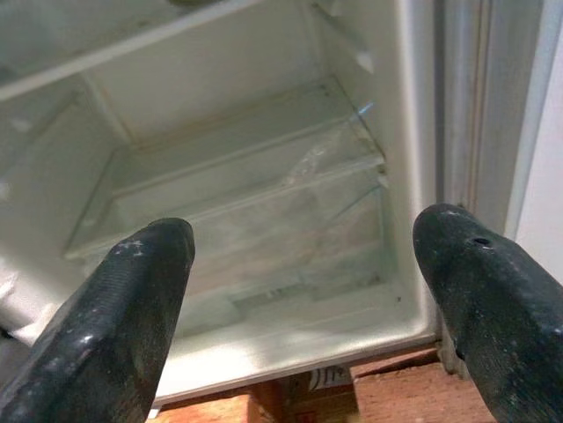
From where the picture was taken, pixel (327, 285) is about 51.9 cm away.
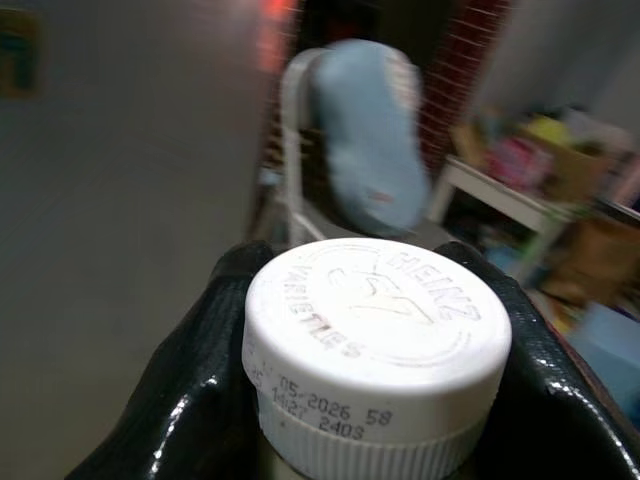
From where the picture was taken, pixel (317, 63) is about 91.2 cm away.
